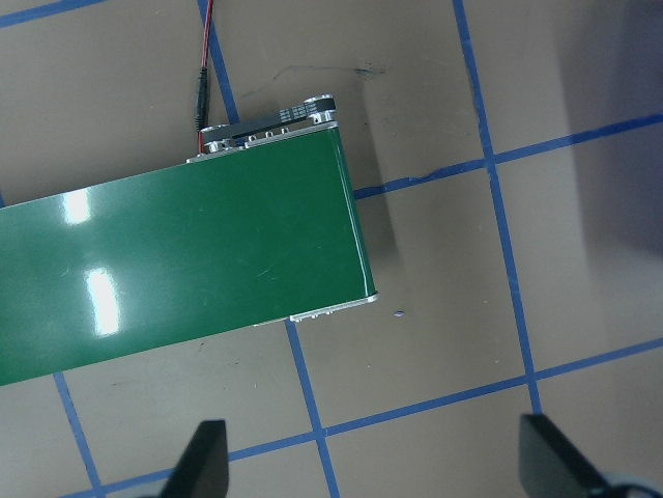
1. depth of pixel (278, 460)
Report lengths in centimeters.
52.2 centimeters
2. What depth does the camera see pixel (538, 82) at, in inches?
18.8 inches
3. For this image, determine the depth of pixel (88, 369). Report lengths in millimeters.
495 millimeters
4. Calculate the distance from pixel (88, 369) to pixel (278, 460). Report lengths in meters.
0.221 meters
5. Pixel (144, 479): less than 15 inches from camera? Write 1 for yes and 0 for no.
0
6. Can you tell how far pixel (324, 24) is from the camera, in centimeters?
45.9 centimeters
